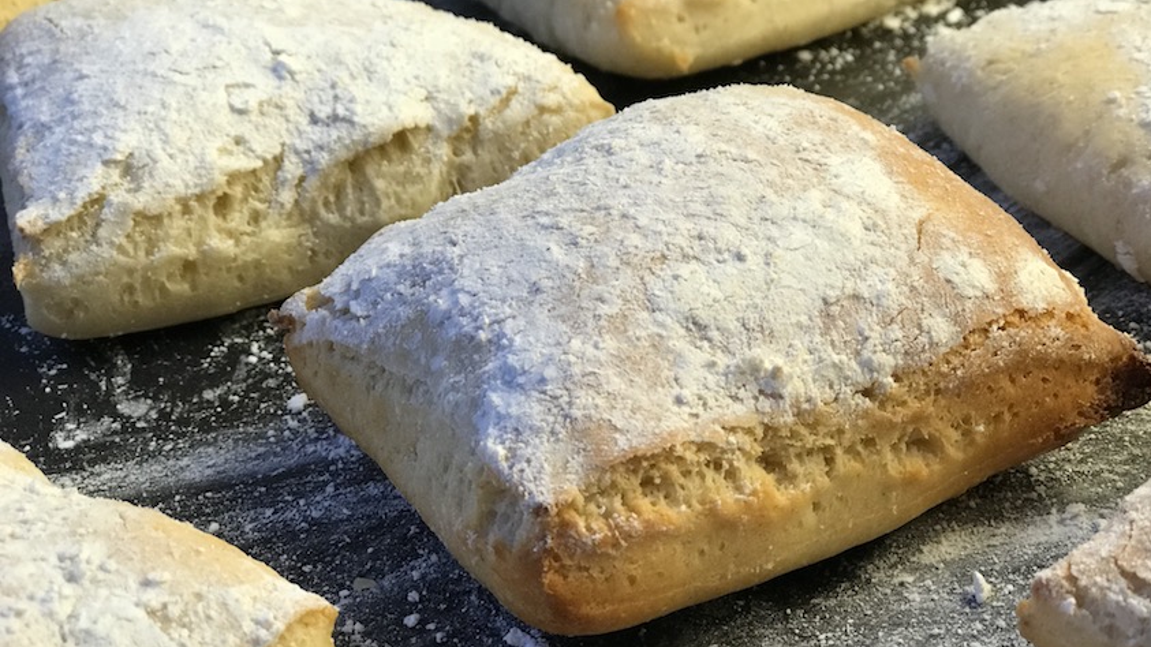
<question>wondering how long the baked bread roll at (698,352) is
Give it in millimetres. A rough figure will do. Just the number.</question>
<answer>85</answer>
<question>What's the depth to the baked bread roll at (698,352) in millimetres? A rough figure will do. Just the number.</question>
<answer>254</answer>
